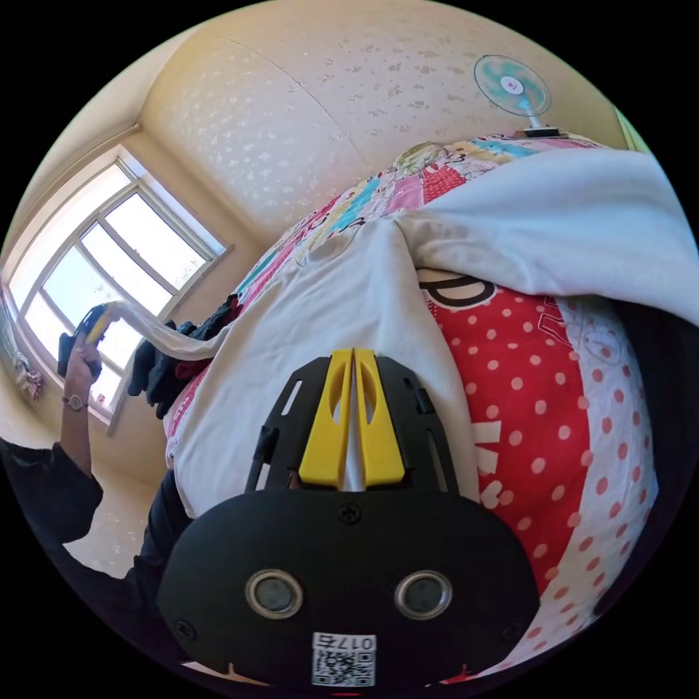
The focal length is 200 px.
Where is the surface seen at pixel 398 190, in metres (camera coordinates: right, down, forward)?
(0.166, -0.545, 0.540)

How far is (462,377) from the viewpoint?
0.393ft

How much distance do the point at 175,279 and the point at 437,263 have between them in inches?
82.81

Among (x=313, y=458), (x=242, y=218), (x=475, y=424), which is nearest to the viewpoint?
(x=313, y=458)

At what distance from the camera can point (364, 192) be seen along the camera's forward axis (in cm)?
83.7

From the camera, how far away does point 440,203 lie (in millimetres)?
225

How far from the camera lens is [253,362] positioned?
302mm

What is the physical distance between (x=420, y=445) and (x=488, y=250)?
0.20m

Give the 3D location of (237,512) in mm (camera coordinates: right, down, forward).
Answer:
(-31, 43, 41)

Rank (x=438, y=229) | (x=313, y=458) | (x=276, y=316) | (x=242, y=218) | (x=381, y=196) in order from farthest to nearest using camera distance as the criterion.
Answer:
(x=242, y=218) > (x=381, y=196) > (x=276, y=316) > (x=438, y=229) > (x=313, y=458)

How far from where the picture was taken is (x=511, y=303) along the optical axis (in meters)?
0.13

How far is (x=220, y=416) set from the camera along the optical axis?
259 millimetres

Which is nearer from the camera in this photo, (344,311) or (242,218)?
(344,311)

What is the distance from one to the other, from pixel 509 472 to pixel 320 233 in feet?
2.57

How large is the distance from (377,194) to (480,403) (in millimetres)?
845

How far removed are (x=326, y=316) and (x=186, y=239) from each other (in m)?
2.17

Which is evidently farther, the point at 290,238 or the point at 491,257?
the point at 290,238

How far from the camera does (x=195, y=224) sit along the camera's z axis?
4.411ft

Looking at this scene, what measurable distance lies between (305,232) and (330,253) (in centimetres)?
67.3

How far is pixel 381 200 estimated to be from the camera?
55.2 centimetres

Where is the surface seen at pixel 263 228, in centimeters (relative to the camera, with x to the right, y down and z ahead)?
(-80.2, -117.9, 161.1)

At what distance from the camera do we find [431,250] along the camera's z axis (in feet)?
0.67
